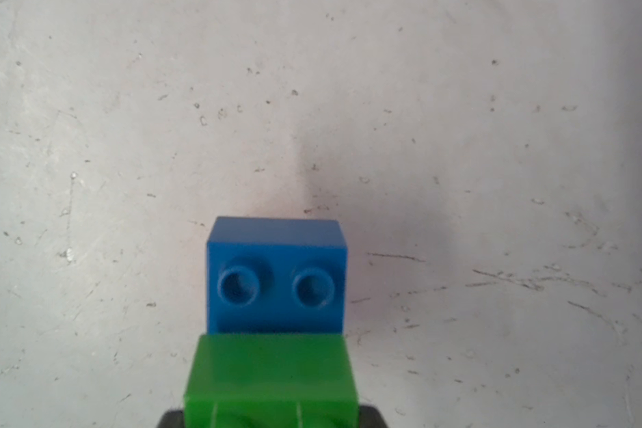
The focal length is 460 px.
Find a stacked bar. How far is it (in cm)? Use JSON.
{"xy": [275, 271], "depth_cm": 10.2}
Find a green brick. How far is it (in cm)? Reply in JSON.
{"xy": [271, 390], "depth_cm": 8.4}
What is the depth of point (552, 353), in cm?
16.7
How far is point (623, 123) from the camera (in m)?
0.150
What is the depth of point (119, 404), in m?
0.177
